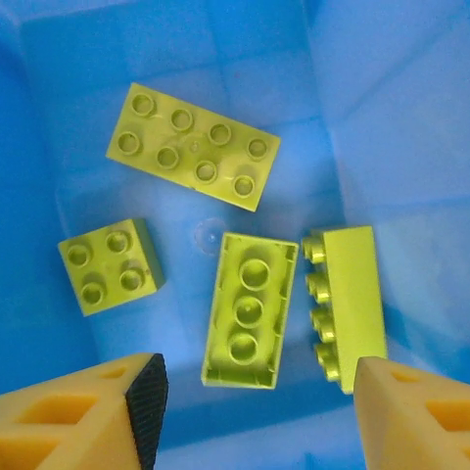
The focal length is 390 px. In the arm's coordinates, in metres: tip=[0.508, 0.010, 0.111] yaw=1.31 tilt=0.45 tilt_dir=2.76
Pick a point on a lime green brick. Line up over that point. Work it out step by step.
Lime green brick: at (257, 266)
Where the gripper would land: (248, 310)
Offset right in the picture ≈ 0.003 m
Offset up in the picture ≈ 0.018 m
Picture right, in the arm's axes = (cos(yaw), sin(yaw)) = (cos(1.31), sin(1.31)) = (0.258, 0.966)
Picture up, in the arm's axes = (-sin(yaw), cos(yaw)) = (-0.966, 0.258)
Move = offset right × picture right + offset up × picture up = 0.003 × (0.258, 0.966) + 0.018 × (-0.966, 0.258) = (-0.017, 0.008) m
Goal = tip + move = (0.508, 0.010) + (-0.017, 0.008) = (0.491, 0.018) m
Length of the move = √((-0.017)² + 0.008²) = 0.019 m
Lined up to begin with (within 0.02 m)? 0.019 < 0.02, so yes
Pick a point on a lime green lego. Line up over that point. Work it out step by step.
Lime green lego: at (167, 137)
Where the gripper would land: (248, 310)
Offset right in the picture ≈ -0.032 m
Offset up in the picture ≈ 0.071 m
Picture right, in the arm's axes = (cos(yaw), sin(yaw)) = (cos(1.31), sin(1.31)) = (0.258, 0.966)
Picture up, in the arm's axes = (-sin(yaw), cos(yaw)) = (-0.966, 0.258)
Move = offset right × picture right + offset up × picture up = -0.032 × (0.258, 0.966) + 0.071 × (-0.966, 0.258) = (-0.077, -0.013) m
Goal = tip + move = (0.508, 0.010) + (-0.077, -0.013) = (0.431, -0.003) m
Length of the move = √((-0.077)² + (-0.013)²) = 0.078 m
Lined up to begin with (within 0.02 m)? 0.078 ≥ 0.02, so no
